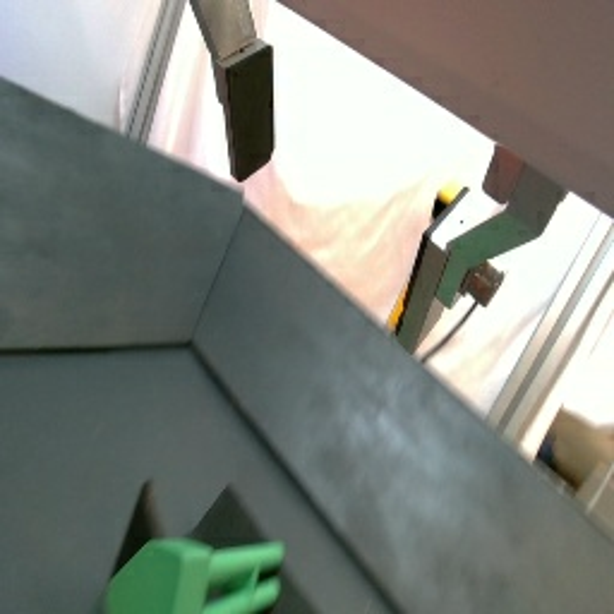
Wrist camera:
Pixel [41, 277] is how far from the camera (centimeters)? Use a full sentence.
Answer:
The camera is separated from pixel [41, 277] by 38 centimeters.
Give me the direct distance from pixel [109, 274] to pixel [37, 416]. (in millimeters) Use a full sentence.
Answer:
The distance of pixel [109, 274] from pixel [37, 416] is about 155 millimeters.
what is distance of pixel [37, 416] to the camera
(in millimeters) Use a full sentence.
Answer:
The camera is separated from pixel [37, 416] by 324 millimeters.
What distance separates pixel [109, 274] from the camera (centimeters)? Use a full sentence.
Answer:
The range from the camera to pixel [109, 274] is 44 centimeters.
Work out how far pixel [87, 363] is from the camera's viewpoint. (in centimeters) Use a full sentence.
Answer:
Along the camera's viewing axis, pixel [87, 363] is 40 centimeters out.
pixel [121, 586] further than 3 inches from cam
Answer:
Yes
